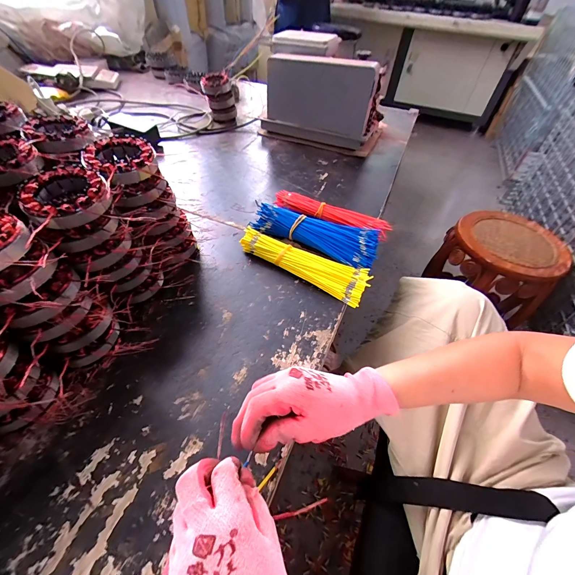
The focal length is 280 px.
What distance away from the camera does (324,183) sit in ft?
2.353

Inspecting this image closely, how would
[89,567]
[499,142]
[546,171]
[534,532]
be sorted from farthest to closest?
[499,142], [546,171], [534,532], [89,567]

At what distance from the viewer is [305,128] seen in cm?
83.2

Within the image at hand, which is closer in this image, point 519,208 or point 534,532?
point 534,532

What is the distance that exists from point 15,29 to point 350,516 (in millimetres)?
1982

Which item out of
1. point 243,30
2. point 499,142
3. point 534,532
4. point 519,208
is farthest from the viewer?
point 243,30

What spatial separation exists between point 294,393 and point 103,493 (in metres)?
0.232

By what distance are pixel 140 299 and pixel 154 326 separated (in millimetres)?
52

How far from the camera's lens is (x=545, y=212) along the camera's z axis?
1.049m

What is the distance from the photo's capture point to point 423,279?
1.916 feet

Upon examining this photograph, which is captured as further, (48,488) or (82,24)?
(82,24)

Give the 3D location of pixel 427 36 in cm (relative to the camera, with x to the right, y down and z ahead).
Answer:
(90.1, -161.9, 183.0)

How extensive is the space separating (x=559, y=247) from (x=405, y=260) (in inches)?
22.14

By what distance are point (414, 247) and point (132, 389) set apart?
4.623 feet

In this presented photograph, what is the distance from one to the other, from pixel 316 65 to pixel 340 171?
11.61 inches

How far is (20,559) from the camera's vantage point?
0.261 metres

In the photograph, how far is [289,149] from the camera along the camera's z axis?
0.826 metres

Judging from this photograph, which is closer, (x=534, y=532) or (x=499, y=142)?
(x=534, y=532)

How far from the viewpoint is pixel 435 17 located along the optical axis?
161.1 centimetres

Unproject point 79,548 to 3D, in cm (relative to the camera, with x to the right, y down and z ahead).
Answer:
(-19.6, 24.5, 26.6)

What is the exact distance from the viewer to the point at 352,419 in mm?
272

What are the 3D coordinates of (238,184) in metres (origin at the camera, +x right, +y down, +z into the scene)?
(-0.121, -0.252, 0.698)

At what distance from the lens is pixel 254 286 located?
48.4 cm
